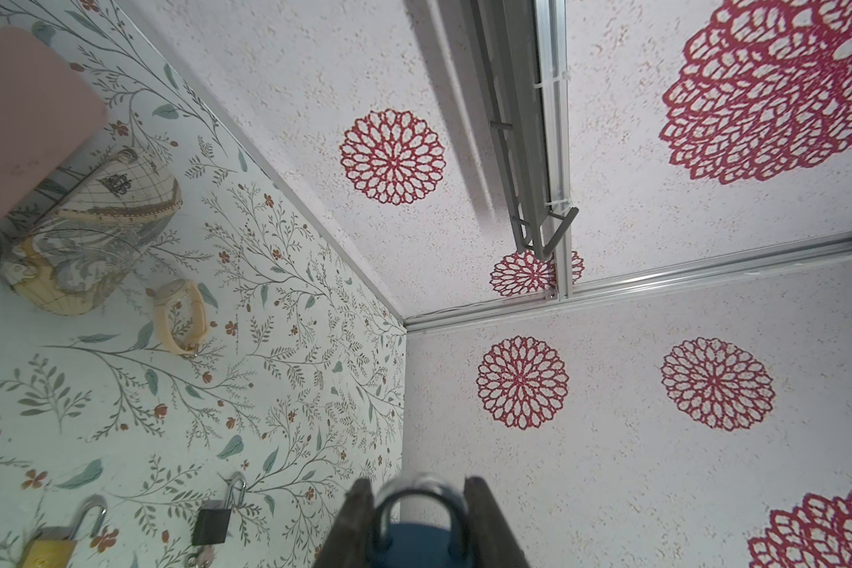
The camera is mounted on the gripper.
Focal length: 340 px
Suppose the blue padlock located at (422, 559) leans over sideways onto the gold padlock located at (46, 559). Which side of the blue padlock located at (422, 559) should be propped, right or left, camera's view?
Left.

From the camera's view, the blue padlock located at (422, 559) is not on which side of the gold padlock located at (46, 559): left or right?
Left.

